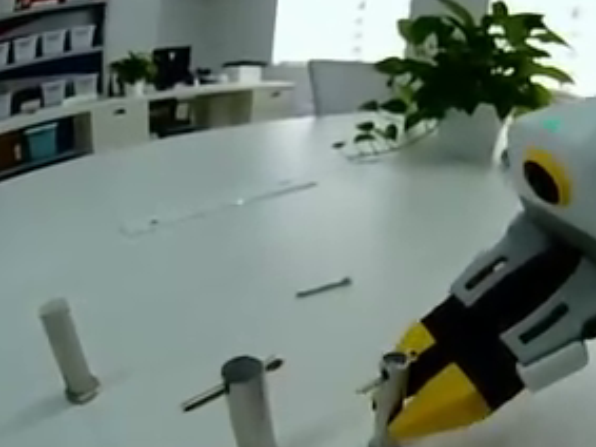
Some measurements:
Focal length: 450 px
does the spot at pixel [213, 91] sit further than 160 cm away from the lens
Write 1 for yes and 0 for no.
1
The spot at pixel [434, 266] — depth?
42.3 cm.
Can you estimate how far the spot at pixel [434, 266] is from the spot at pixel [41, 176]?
84.4 cm.
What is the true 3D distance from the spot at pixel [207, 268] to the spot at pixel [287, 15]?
440.5 cm.
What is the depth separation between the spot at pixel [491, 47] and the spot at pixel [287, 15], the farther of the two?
342.2 cm.
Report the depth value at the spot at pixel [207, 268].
42.9 cm.
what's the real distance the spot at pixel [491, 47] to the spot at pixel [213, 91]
283.1 cm.
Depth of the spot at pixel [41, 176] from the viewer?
86.1 cm.
